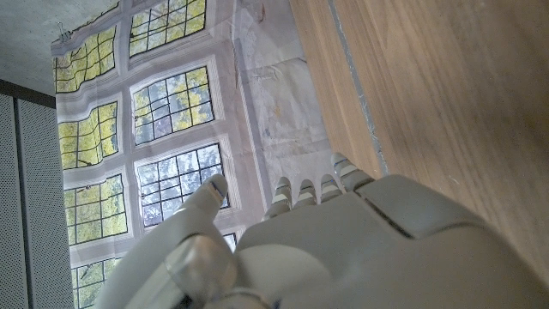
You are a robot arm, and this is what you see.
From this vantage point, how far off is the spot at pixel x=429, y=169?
0.171 m from the camera.
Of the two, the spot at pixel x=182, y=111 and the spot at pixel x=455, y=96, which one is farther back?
Farther: the spot at pixel x=182, y=111
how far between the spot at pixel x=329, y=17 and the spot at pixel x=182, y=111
About 0.468 m, straight-line.
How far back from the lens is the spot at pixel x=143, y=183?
I'd estimate 0.587 m.
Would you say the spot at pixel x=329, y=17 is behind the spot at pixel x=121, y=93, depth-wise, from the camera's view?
no
